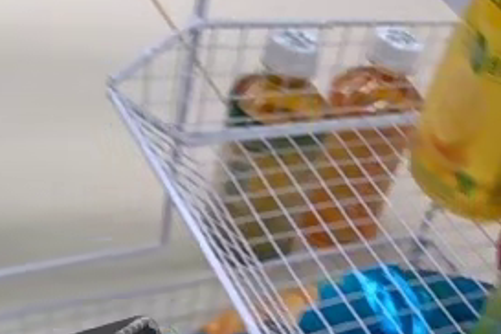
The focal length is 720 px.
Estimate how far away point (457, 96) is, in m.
0.283
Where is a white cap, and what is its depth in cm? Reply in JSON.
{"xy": [292, 48], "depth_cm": 37.2}
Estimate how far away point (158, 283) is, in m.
0.423
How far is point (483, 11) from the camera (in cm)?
26.5
